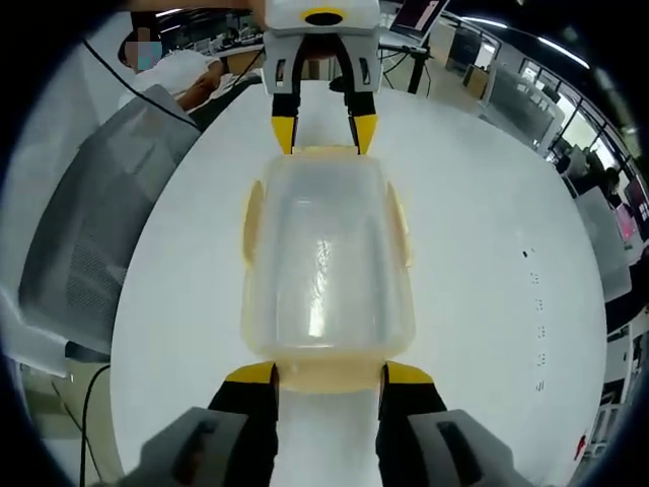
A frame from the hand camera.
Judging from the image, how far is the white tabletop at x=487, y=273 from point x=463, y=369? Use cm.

12.6

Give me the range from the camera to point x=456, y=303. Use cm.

20.2

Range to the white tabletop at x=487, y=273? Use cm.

21.7

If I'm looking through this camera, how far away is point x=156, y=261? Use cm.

21.2

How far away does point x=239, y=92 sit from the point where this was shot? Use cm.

59.1

